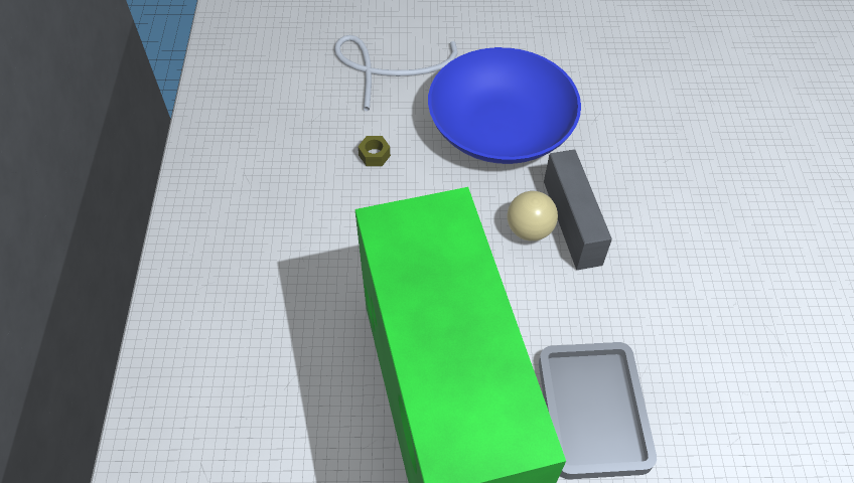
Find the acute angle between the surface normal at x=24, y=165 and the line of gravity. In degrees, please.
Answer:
90 deg
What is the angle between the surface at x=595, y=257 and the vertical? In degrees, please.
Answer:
0 deg
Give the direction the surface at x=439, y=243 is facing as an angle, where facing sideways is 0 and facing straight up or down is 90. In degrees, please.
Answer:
90 deg
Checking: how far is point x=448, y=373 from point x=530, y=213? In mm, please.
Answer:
224 mm
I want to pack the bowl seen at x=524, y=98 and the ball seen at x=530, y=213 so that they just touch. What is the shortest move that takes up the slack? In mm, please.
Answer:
33 mm
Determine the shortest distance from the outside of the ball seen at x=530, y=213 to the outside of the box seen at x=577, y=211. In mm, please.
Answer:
6 mm
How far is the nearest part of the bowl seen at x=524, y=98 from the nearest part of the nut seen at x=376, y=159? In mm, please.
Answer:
46 mm
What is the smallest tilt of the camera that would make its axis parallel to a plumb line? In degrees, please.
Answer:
34 deg
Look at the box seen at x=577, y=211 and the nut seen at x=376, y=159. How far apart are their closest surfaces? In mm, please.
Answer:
143 mm
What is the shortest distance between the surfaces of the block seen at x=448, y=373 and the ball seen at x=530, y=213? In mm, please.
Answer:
64 mm
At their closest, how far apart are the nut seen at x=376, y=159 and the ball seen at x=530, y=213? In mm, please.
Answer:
127 mm
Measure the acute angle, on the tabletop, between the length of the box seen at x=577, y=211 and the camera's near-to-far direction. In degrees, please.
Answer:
12 deg
